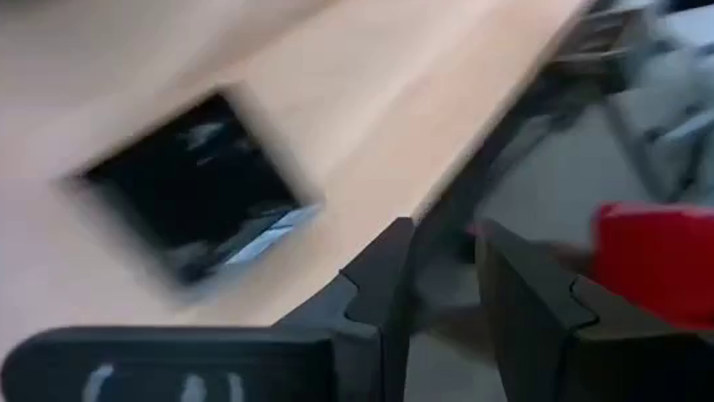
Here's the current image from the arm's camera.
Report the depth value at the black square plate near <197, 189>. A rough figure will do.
around 17 centimeters
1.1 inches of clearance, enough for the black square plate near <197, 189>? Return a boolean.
false
